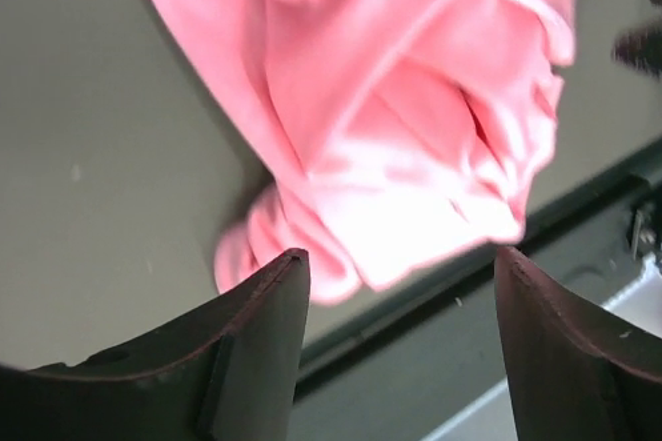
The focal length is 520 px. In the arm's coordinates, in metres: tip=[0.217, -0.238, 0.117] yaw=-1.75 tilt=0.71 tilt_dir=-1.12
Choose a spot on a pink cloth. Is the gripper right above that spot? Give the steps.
Pink cloth: pixel (373, 20)
Spot straight below the gripper: (295, 173)
Offset right in the picture ≈ 0.028 m
Offset up in the picture ≈ 0.056 m
Picture right, in the arm's axes = (cos(yaw), sin(yaw)) = (cos(-1.75), sin(-1.75)) = (-0.178, -0.984)
Picture up, in the arm's axes = (-sin(yaw), cos(yaw)) = (0.984, -0.178)
Move = offset right · picture right + offset up · picture up = 0.028 · (-0.178, -0.984) + 0.056 · (0.984, -0.178) = (0.050, -0.038) m
Goal = tip + move = (0.217, -0.238) + (0.050, -0.038) = (0.267, -0.276) m
Length of the move = √(0.050² + (-0.038)²) = 0.063 m
Lined up (within 0.02 m)? 0.063 ≥ 0.02, so no
